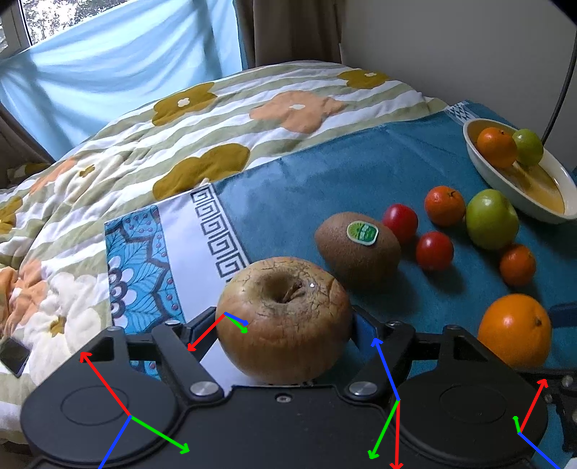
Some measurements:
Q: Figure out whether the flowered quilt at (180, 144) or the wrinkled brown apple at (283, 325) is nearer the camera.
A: the wrinkled brown apple
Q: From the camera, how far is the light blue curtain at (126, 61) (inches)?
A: 35.8 inches
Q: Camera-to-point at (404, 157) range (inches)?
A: 10.9 inches
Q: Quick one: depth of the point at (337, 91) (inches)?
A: 32.2 inches
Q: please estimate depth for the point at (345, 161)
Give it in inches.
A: 11.0 inches
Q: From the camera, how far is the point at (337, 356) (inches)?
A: 4.7 inches
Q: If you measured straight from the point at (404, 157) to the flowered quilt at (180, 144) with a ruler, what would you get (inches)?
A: 25.1 inches
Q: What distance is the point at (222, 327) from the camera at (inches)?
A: 4.8 inches
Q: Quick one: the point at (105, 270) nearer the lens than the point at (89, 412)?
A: no
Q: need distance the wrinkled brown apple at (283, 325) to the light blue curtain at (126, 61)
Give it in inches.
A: 57.7 inches
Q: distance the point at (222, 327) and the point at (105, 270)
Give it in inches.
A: 19.2 inches
